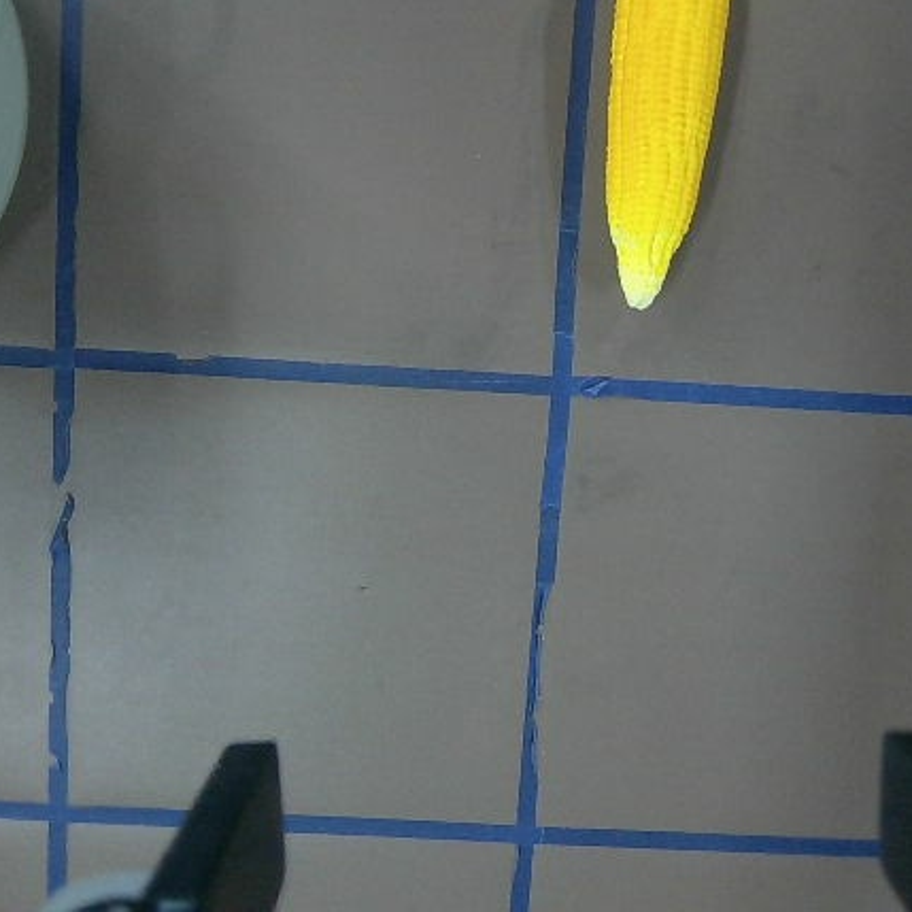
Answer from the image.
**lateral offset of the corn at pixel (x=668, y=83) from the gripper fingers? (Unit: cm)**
right: 5.9 centimeters

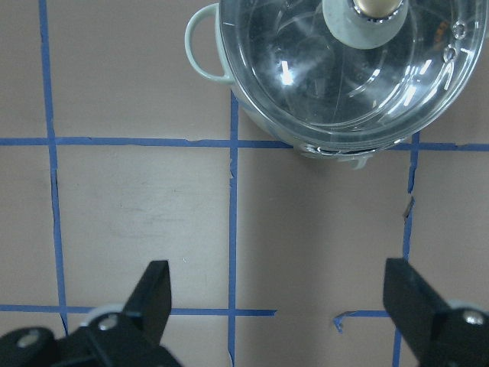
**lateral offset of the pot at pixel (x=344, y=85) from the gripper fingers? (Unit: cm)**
right: 8.7 centimeters

